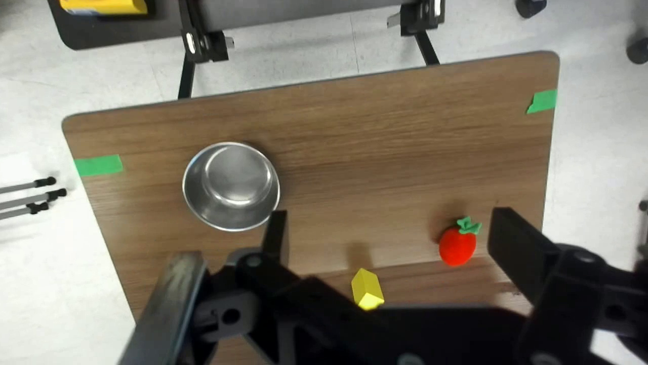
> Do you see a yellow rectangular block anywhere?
yes
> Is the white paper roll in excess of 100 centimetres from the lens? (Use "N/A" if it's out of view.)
N/A
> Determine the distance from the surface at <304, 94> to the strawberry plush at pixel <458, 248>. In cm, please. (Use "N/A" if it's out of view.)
approximately 30.0 centimetres
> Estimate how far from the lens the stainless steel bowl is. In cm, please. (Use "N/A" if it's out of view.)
approximately 51.1 centimetres
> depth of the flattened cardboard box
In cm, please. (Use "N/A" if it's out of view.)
N/A
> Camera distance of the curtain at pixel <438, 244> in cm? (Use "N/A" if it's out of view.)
N/A
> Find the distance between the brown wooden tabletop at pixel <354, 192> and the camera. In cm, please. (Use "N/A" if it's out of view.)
approximately 52.5 centimetres
